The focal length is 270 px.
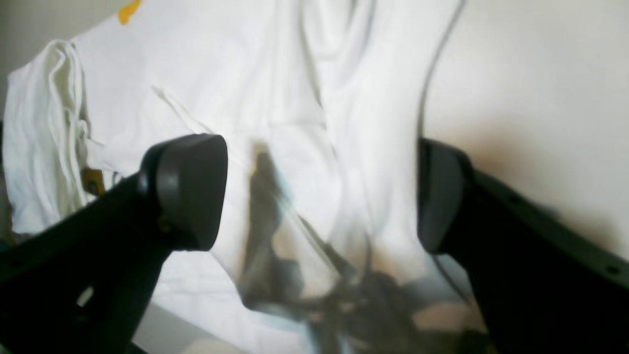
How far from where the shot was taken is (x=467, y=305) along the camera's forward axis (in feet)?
0.366

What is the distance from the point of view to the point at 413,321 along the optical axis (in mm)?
121

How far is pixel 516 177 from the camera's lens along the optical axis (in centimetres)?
9.7

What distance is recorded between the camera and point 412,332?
0.400 ft

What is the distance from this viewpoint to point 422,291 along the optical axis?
4.62 inches

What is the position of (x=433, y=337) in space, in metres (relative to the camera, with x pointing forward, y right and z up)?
(0.120, 0.053, -0.072)

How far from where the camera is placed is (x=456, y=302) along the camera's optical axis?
11.3 cm

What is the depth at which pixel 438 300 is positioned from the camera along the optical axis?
11.6 centimetres

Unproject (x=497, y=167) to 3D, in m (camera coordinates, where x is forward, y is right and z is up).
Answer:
(0.100, 0.068, 0.004)

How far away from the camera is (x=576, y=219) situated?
0.091 metres

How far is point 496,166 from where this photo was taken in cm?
10.0

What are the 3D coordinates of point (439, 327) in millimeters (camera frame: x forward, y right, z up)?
(118, 55, -66)
